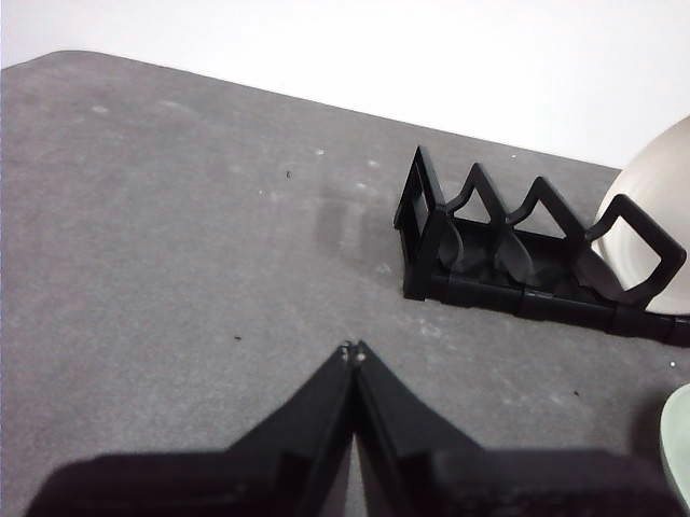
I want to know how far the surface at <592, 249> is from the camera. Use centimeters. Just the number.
44.9
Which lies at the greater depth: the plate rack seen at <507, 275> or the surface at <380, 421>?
plate rack seen at <507, 275>
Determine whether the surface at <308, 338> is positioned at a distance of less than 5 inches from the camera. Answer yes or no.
no
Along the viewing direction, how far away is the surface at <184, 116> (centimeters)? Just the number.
56.3
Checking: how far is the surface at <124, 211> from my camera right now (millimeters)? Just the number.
376
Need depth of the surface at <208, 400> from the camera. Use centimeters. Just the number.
25.3
